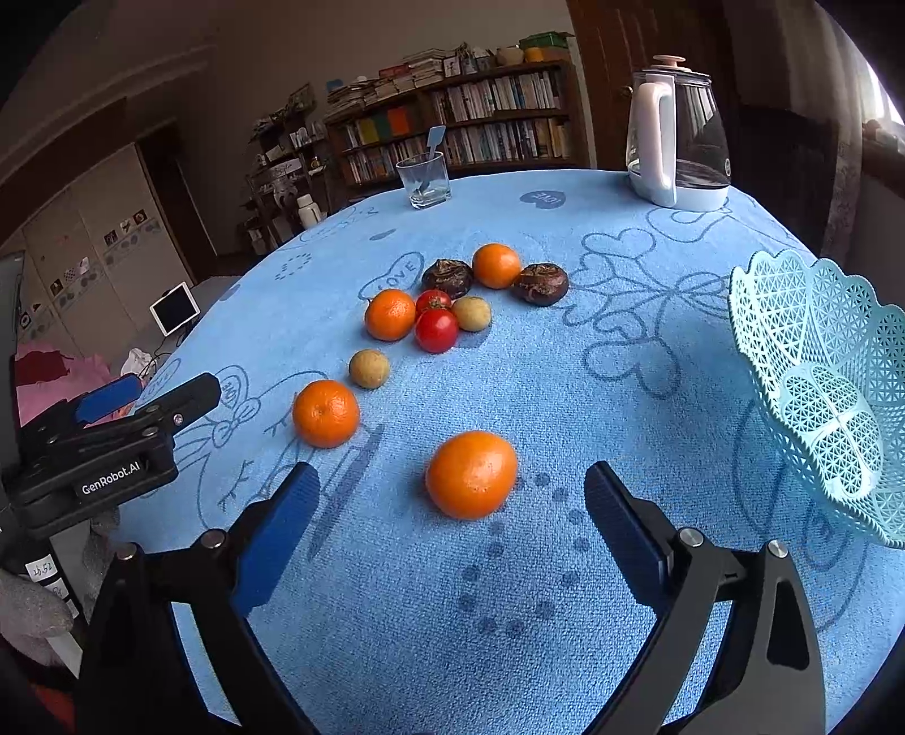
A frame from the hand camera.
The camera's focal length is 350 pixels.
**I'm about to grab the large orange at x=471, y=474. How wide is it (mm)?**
35

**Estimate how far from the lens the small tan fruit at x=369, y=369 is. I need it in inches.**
8.3

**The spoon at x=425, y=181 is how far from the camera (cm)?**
45.4

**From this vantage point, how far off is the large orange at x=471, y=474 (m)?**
0.132

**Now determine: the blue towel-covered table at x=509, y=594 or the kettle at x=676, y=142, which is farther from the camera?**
kettle

